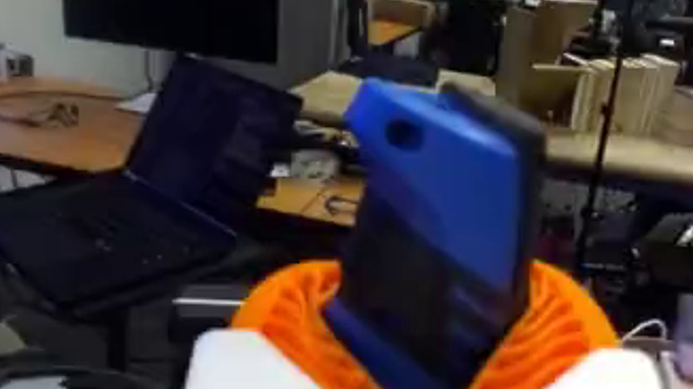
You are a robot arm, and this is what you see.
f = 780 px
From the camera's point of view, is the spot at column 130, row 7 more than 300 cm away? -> Nope.
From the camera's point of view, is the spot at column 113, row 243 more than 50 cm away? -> Yep.
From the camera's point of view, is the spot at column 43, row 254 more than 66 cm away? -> Yep.
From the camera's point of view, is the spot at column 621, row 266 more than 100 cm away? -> Yep.
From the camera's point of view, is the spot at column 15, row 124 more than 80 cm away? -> Yep.
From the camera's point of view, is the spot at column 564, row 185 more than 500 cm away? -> Nope.
